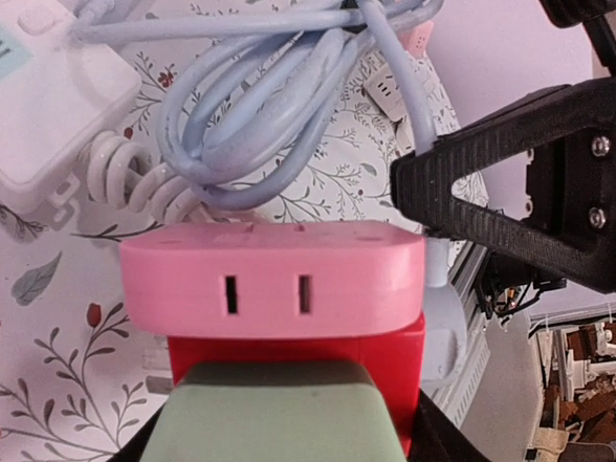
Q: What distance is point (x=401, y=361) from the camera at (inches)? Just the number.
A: 3
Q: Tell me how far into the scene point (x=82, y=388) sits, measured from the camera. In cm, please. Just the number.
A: 13
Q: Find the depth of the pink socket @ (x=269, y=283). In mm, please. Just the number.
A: 61
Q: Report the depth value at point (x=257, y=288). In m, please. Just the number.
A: 0.06
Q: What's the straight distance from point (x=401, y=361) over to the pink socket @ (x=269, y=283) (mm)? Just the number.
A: 38
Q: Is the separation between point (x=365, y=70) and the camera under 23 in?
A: yes
